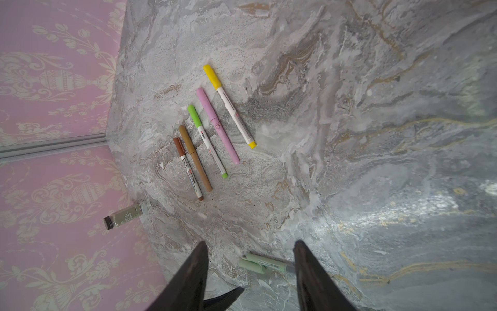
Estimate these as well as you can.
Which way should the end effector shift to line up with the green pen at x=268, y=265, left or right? Right.
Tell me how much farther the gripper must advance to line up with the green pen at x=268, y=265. About 11.2 centimeters.
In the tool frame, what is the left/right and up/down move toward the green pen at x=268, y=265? Right by 3.2 centimeters, then down by 19.2 centimeters.
